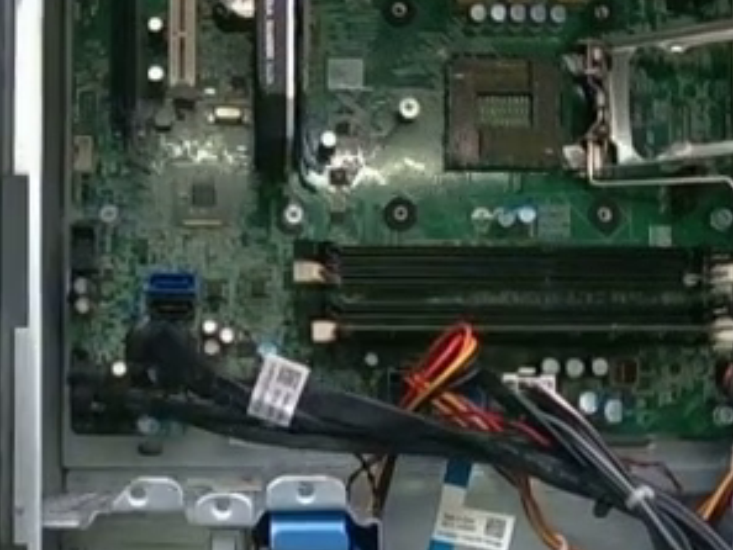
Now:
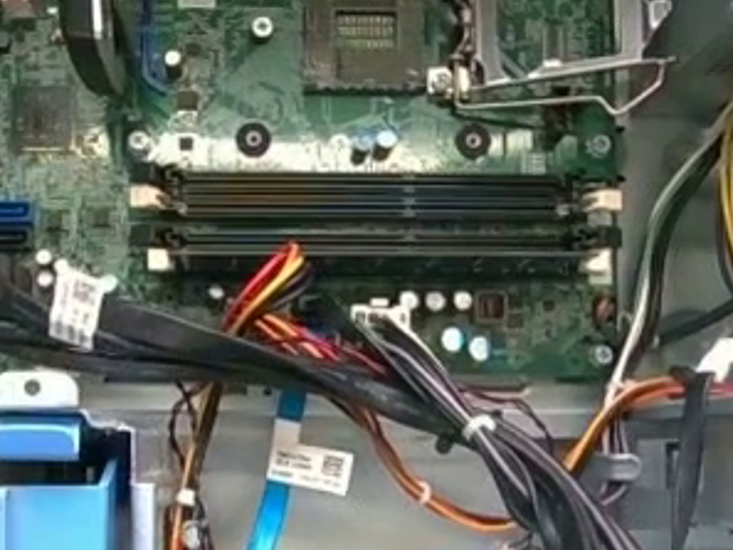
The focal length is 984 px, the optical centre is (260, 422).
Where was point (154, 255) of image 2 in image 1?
[319, 327]
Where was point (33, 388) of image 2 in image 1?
[306, 490]
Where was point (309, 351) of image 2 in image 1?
[478, 424]
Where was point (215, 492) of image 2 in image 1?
hidden
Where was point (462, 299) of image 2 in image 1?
[599, 365]
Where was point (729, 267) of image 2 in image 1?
out of view
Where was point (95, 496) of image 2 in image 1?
out of view
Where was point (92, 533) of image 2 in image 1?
out of view
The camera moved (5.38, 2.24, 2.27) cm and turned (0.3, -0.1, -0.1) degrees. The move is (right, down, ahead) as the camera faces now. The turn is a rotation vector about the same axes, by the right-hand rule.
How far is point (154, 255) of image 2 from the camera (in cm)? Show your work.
Match in image 1: (319, 327)
Lens distortion: small
Without the rotation = (319, 327) rotated by (-0.3, 0.1, 0.1) degrees = (321, 332)
Parallax in x = 321 - 154 = 167 px
Pixels from centre = 321 - 260 = 61 px
Depth = (focal length * move right - pixels from centre * move ahead) / parallax = (984 * 5.38 - 61 * 2.27) / 167 = (5293.92 - 138.47) / 167 = 5155.45 / 167 = 30.9 cm
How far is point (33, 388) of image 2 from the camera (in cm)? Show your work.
Match in image 1: (306, 490)
Lens distortion: small
Without the rotation = (306, 490) rotated by (-0.3, 0.1, 0.1) degrees = (308, 495)
Parallax in x = 308 - 33 = 275 px
Pixels from centre = 308 - 260 = 48 px
Depth = (focal length * move right - pixels from centre * move ahead) / parallax = (984 * 5.38 - 48 * 2.27) / 275 = (5293.92 - 108.96) / 275 = 5184.96 / 275 = 18.9 cm
